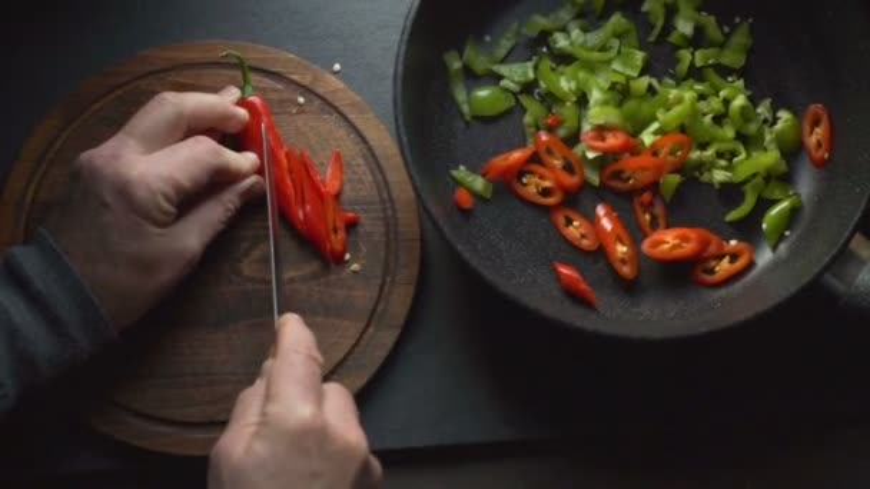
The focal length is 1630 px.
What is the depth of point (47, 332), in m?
0.88
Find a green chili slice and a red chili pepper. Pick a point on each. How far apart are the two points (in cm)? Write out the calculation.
Green chili slice: pixel (779, 219), depth ≈ 92.0 cm
Red chili pepper: pixel (298, 178), depth ≈ 92.1 cm
Gap in the image plane ≈ 27.2 cm
Depth gap = 92.1 - 92.0 = 0.1 cm
Straight-line distance = sqrt(gap in the image plane^2 + depth gap^2) = sqrt(27.2^2 + 0.1^2) = 27.2 cm
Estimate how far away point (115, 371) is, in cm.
90.2
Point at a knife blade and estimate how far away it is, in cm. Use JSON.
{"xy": [272, 225], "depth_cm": 88.3}
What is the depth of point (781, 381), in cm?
93.0
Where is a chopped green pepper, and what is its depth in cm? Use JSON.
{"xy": [457, 82], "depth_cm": 94.6}
